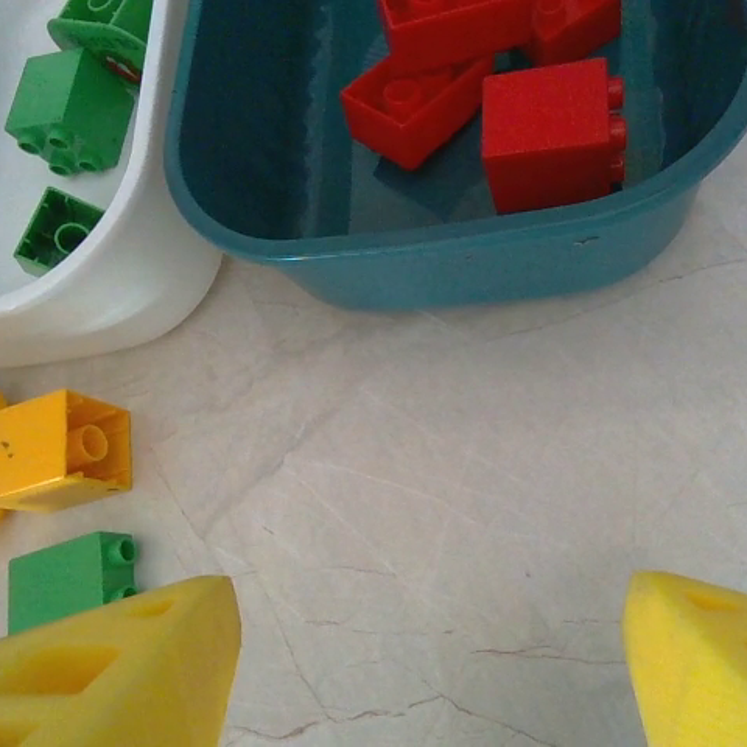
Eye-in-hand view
What is the up/down distance the TCP must travel in the tool frame to align with the white tub at pixel (126, 287)?
=> Up 1.1 centimeters
Distance, please: fingertips to the small green brick at pixel (64, 579).
=> 16.5 centimeters
Determine if the end effector, advanced 7 centimeters along its pointing direction, would still be short of the white tub at pixel (126, 287). Return a boolean.
=> True
With 20 centimeters more along my pointing direction, would I still be short of the yellow brick at pixel (50, 452)? Return a boolean.
=> False
to reach the white tub at pixel (126, 287) do the jaws go right? Return a boolean.
=> False
which way to nudge the arm for the yellow brick at pixel (50, 452), left or right
=> Left
